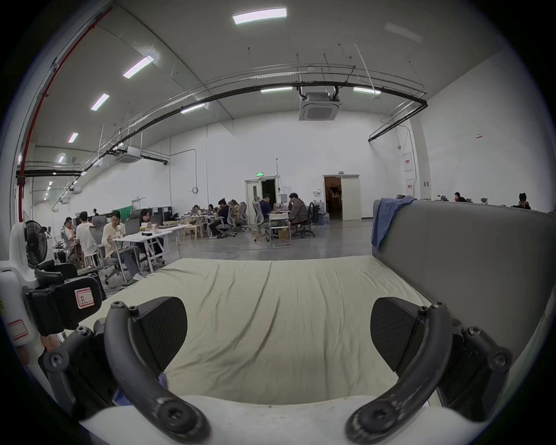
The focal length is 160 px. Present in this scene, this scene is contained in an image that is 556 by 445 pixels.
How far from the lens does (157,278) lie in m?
1.078

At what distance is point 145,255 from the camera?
251.0 cm

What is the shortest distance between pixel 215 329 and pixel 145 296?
63.6 cm

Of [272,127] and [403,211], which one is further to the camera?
[272,127]

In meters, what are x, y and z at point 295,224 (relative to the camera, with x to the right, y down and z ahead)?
(0.467, 0.040, 4.442)

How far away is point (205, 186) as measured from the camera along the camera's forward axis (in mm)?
7567

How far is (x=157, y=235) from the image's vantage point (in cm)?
167.6

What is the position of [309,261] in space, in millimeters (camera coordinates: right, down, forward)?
(274, 342, 1396)

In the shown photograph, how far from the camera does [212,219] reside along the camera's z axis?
5.190 meters

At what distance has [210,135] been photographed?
719.9cm

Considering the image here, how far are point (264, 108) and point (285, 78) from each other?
2399mm

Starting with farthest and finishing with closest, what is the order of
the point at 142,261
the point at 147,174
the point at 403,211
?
the point at 147,174
the point at 142,261
the point at 403,211

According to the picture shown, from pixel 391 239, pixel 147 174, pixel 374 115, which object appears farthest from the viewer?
pixel 147 174

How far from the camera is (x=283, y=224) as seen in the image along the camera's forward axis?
4.045 meters

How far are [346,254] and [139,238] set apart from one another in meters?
3.312

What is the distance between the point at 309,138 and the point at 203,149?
205.88 inches

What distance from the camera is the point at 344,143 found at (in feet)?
21.757

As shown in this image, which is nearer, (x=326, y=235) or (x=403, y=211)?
(x=403, y=211)

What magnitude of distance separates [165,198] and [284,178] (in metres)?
6.694

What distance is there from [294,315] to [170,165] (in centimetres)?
992.2

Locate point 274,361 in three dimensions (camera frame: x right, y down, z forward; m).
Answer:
(-0.010, 0.481, 0.437)

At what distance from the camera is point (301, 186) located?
23.379ft

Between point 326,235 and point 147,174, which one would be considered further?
point 147,174
